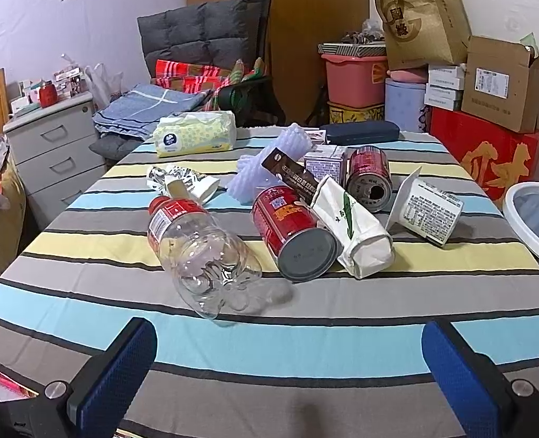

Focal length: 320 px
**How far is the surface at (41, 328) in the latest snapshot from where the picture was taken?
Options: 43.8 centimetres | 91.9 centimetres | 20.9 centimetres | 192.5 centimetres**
20.9 centimetres

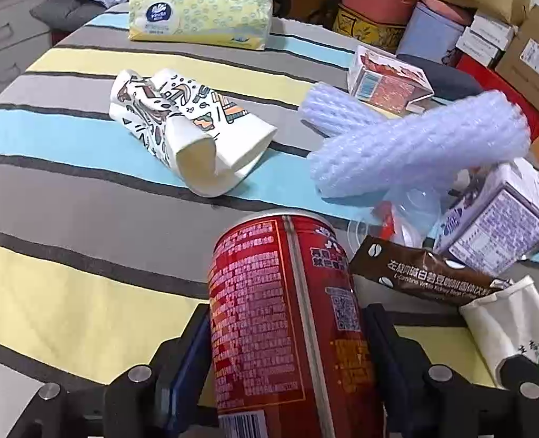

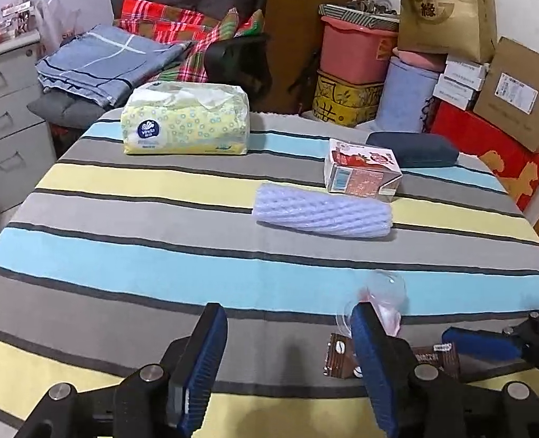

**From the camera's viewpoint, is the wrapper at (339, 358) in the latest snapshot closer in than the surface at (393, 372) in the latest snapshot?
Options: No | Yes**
No

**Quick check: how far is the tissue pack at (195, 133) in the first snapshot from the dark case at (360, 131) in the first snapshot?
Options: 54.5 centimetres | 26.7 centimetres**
26.7 centimetres

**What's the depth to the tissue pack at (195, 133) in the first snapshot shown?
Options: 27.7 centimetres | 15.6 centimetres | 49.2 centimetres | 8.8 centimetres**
49.2 centimetres

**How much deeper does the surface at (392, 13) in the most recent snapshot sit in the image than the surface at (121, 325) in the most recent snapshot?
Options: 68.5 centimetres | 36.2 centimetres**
68.5 centimetres

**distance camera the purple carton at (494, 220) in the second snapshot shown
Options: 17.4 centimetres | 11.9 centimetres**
11.9 centimetres

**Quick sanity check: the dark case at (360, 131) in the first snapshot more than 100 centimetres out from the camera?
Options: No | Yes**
No

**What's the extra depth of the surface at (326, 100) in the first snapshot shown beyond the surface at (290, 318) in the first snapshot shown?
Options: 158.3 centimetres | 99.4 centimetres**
99.4 centimetres

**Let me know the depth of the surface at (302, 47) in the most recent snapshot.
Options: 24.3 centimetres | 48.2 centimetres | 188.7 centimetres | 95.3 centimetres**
95.3 centimetres

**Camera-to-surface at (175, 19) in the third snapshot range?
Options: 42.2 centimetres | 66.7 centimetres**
66.7 centimetres

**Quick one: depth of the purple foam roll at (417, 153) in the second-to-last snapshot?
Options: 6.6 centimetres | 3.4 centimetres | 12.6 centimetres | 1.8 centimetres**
12.6 centimetres

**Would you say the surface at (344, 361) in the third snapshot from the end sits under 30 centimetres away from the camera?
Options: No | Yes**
Yes

